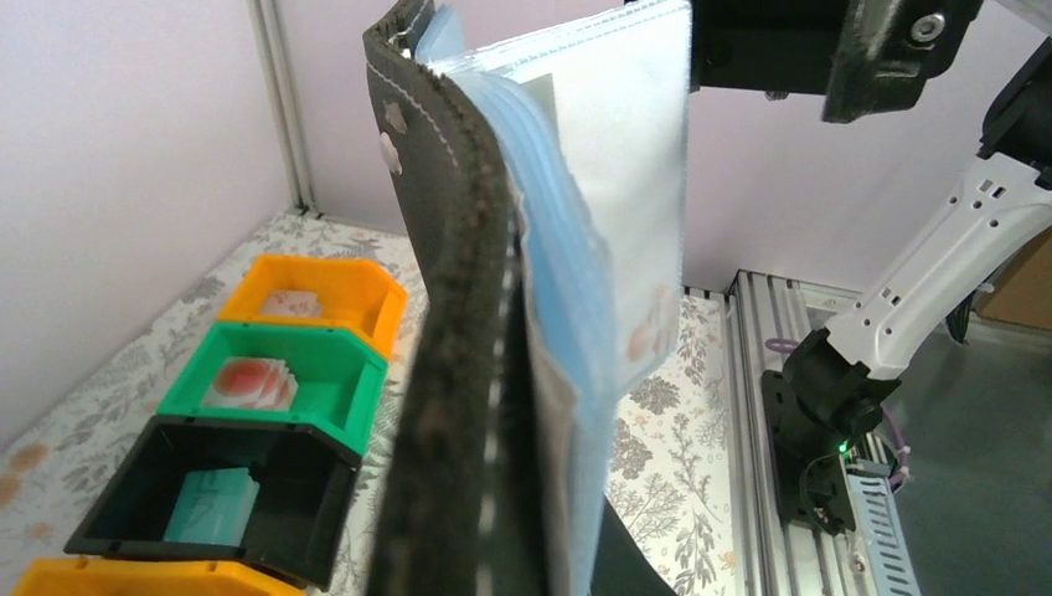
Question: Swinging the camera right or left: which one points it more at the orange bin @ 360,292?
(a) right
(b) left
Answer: b

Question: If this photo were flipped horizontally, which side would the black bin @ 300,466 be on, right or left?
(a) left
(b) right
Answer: b

